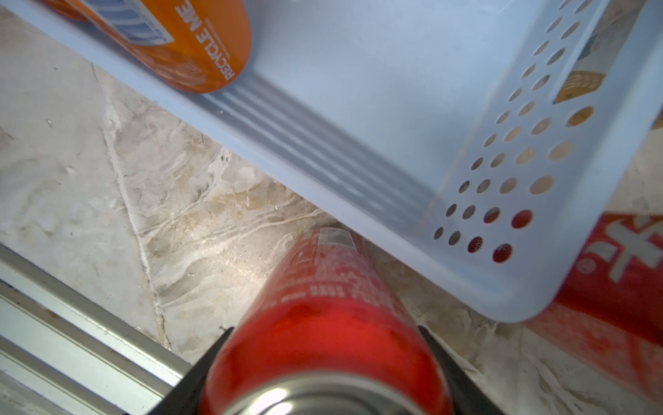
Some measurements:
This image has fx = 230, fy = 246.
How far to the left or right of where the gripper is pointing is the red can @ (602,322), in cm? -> right: 10cm
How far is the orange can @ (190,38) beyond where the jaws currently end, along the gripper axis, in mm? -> 61mm
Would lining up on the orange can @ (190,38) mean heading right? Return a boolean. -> false
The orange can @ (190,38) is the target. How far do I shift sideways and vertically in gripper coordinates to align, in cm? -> left: 6cm and up: 10cm
